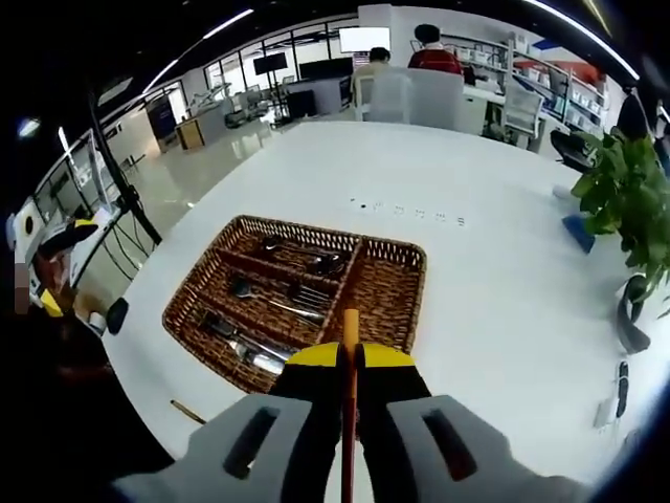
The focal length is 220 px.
| deeper of the spot at x=439, y=320 and the table at x=492, y=272 | table at x=492, y=272 |
| the spot at x=290, y=58 distance from lens (mm) | 3748 |
| foreground pick, the spot at x=387, y=294 vs the spot at x=275, y=97 | spot at x=387, y=294 |
| camera-to-spot at x=227, y=394 distance (mm) | 217 |
